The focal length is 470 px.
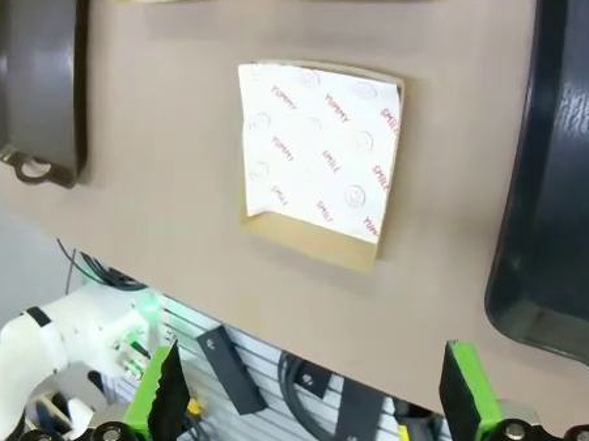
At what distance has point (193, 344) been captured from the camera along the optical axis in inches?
29.89

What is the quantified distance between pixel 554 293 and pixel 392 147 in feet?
0.527

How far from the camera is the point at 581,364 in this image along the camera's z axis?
303 mm

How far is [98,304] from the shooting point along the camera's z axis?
76.0cm

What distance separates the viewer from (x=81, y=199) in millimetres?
592

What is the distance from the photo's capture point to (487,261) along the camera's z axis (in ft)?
1.076

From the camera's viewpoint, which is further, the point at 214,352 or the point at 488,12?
the point at 214,352

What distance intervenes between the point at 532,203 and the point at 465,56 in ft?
0.360

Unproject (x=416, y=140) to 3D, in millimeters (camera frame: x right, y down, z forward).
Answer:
(89, -58, 335)

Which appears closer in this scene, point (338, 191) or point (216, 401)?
point (338, 191)

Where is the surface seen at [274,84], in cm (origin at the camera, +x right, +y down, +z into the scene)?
(-1.6, -10.7, 36.2)

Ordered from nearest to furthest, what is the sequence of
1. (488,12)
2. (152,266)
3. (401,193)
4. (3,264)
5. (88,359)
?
(488,12)
(401,193)
(152,266)
(88,359)
(3,264)

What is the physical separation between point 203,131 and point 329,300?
19.7 cm

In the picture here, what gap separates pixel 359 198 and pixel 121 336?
578 mm

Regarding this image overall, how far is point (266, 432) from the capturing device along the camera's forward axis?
0.724 m

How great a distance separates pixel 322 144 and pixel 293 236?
0.081m

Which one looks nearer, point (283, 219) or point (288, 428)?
point (283, 219)

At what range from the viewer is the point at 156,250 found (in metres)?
0.528

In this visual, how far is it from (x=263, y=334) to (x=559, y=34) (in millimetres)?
377

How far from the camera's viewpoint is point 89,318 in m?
0.740

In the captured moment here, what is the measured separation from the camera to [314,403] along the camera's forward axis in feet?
2.146

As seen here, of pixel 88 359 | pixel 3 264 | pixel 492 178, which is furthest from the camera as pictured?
pixel 3 264

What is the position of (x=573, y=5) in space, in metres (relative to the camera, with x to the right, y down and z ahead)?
(0.177, -0.137, 0.243)
